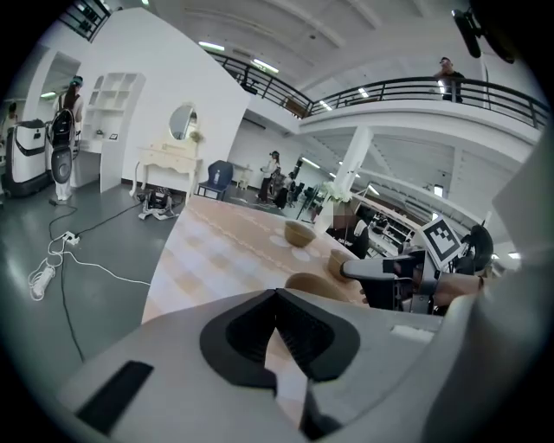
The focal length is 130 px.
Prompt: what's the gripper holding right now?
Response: nothing, it looks empty

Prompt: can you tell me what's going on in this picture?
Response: it's a wide fisheye view from a gripper over a table with a few bowls, in a big white room with furniture, people and a balcony where someone is standing.

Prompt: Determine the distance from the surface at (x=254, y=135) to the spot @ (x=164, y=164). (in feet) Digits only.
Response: 11.2

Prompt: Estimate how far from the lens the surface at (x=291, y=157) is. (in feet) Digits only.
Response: 15.6

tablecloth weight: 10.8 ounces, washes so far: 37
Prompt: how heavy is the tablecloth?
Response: the tablecloth weighs 10.8 ounces.

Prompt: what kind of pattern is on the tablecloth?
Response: it has a pale checked pattern in beige and white.

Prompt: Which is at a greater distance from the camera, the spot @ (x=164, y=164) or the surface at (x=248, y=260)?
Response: spot @ (x=164, y=164)

